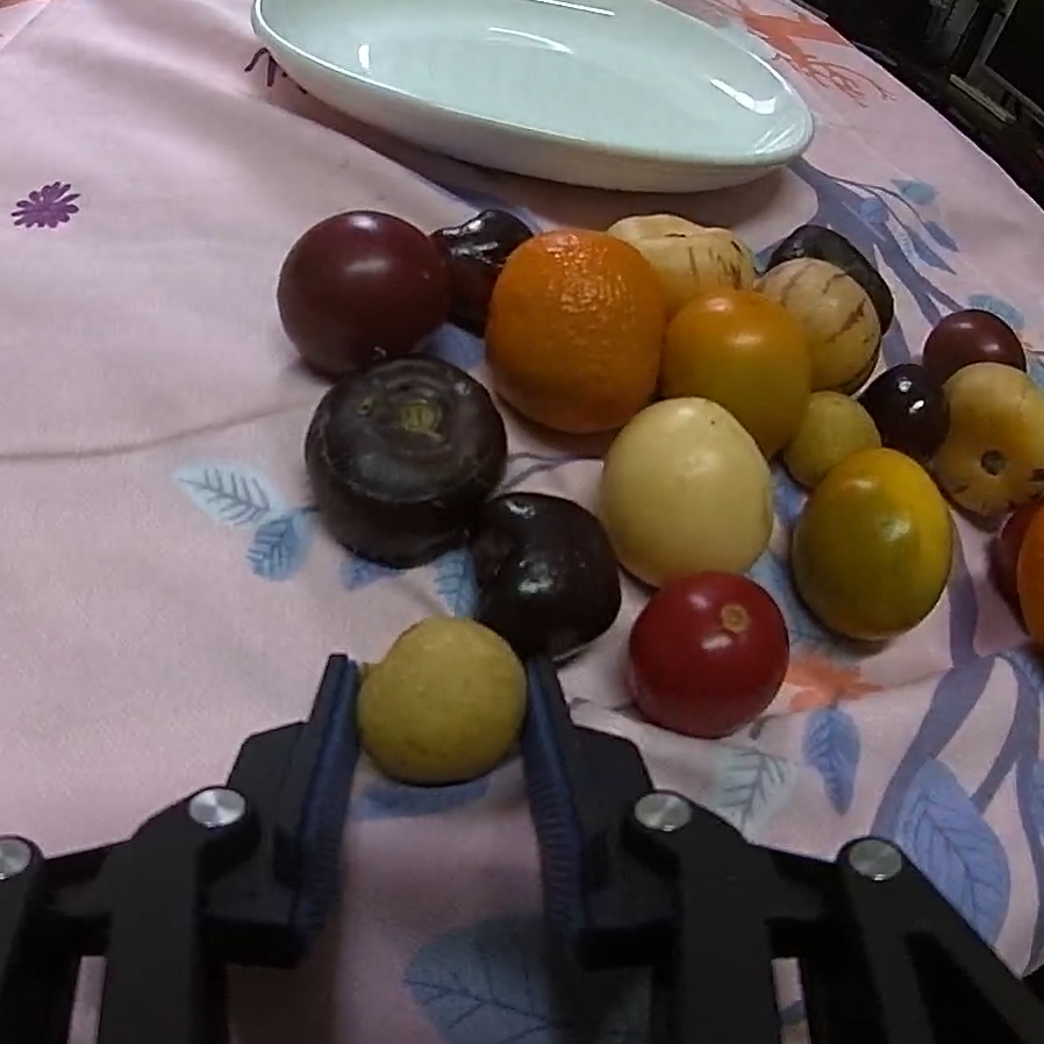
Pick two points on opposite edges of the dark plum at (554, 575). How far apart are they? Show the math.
Actual span ≈ 2.6 cm
Opposite edges: (475, 582), (619, 571)
Span in the image = √((619 − 475)² + (582 − 571)²) = 144 px
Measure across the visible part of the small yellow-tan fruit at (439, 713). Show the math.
Actual span ≈ 2.8 cm
Opposite edges: (431, 786), (452, 616)
Span in the image = √((452 − 431)² + (786 − 616)²) = 171 px
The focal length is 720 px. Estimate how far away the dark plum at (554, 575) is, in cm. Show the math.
Depth = focal length × actual span ÷ span in the image = 720 × 2.6 ÷ 144 = 13.0 cm
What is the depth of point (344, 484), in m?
0.133
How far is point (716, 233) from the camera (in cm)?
18.1
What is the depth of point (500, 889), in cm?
9.6
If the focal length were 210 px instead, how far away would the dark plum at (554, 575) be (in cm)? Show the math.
Depth = focal length × actual span ÷ span in the image = 210 × 2.6 ÷ 144 = 3.8 cm
